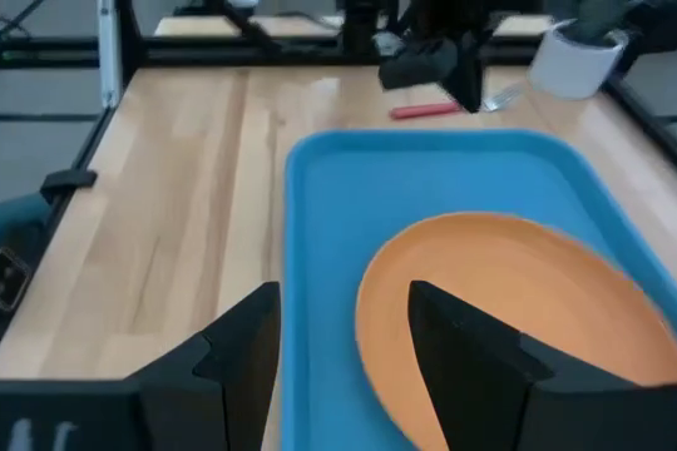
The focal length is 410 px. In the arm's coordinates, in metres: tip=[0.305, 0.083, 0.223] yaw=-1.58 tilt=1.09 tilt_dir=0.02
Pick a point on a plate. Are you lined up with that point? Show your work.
Plate: at (503, 301)
Spot straight below the gripper: below the image
Error right in the image ~ 0.153 m
Error up in the image ~ 0.132 m
Image right, in the arm's axes = (cos(yaw), sin(yaw)) = (cos(-1.58), sin(-1.58)) = (-0.009, -1.000)
Image up, in the arm's axes = (-sin(yaw), cos(yaw)) = (1.000, -0.009)
Move = error right * image right + error up * image up = 0.153 * (-0.009, -1.000) + 0.132 * (1.000, -0.009) = (0.131, -0.154) m
Goal = tip + move = (0.305, 0.083) + (0.131, -0.154) = (0.436, -0.071) m
Length of the move = sqrt(0.131**2 + (-0.154)**2) = 0.202 m
Lined up (within 0.02 m)? 0.202 >= 0.02, so no
